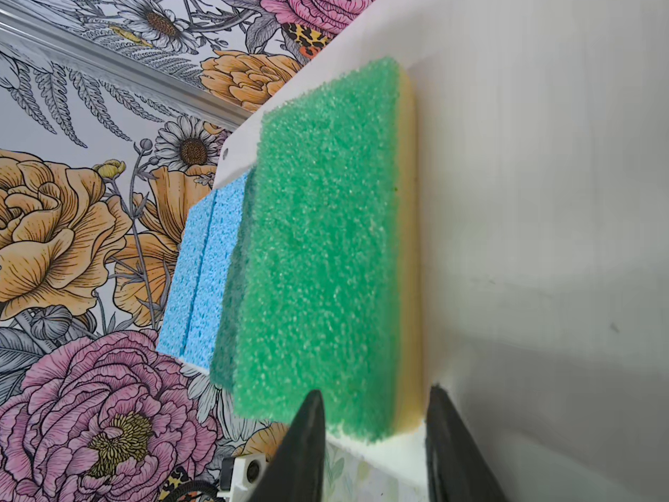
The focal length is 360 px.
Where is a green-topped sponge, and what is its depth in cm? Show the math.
Location: (329, 311)
Edges: (319, 87), (329, 428)
Size in pixels = √((329 − 319)² + (428 − 87)²) = 341 px
Real size ≈ 11.3 cm
Distance from the camera = focal length × real size / size in pixels = 360 × 11.3 / 341 = 11.9 cm
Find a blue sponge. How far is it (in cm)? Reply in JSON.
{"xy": [226, 218], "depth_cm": 25.8}
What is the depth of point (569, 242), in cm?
8.8
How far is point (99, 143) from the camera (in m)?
0.63
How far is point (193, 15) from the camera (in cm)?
51.0
